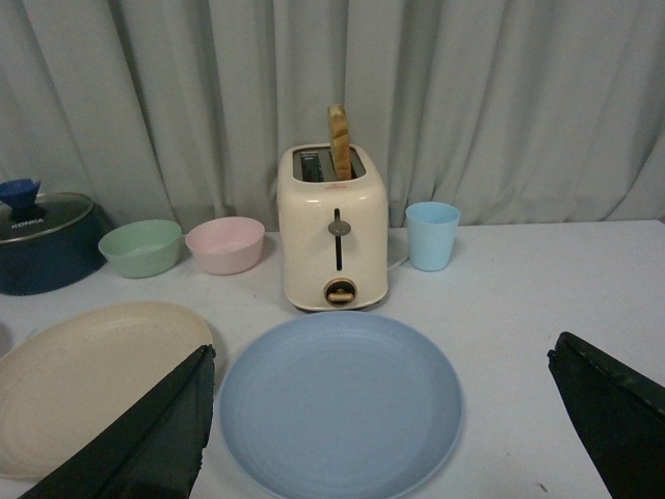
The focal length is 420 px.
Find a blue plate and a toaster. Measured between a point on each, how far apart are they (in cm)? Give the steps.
Blue plate: at (340, 404), depth: about 39.6 cm
Toaster: at (334, 220), depth: about 45.7 cm
Gap across the image: about 18.1 cm
Depth gap = 45.7 - 39.6 = 6.1 cm
Distance = sqrt(gap across the image^2 + depth gap^2) = sqrt(18.1^2 + 6.1^2) = 19.1 cm
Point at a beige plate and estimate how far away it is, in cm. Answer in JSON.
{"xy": [79, 373], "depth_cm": 44.0}
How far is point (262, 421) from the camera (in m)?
0.381
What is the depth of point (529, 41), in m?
0.561
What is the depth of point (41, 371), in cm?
44.2
